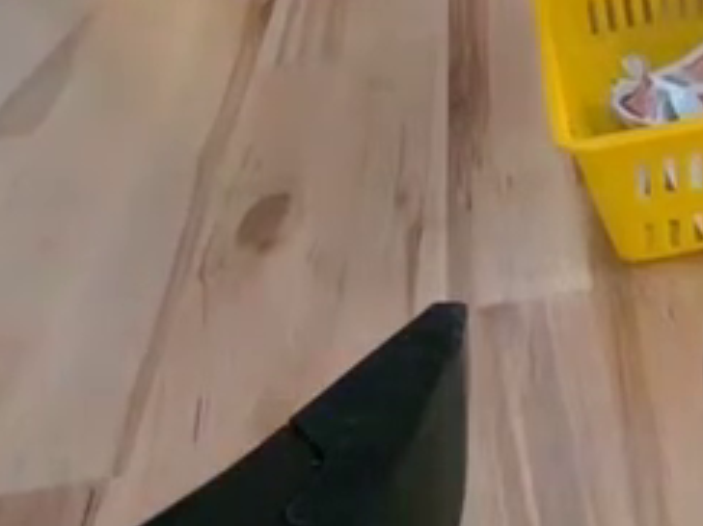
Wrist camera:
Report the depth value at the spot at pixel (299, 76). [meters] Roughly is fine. 0.41
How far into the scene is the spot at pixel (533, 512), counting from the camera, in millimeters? 224
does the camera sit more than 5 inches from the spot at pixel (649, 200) Yep.
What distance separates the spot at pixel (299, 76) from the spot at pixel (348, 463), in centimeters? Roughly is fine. 35
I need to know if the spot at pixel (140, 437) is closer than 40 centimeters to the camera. Yep.
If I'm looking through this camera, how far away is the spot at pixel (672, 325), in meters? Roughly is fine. 0.25
